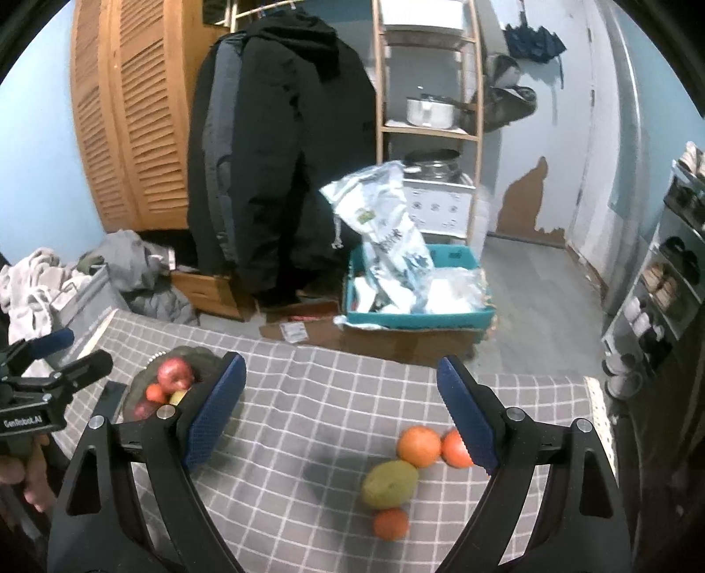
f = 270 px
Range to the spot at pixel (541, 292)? Approximately 43.0 inches.
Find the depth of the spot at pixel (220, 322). 41.3 inches or so.
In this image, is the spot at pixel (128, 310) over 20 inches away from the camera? yes
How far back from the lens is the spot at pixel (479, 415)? The spot at pixel (479, 415) sits about 2.8 inches away.
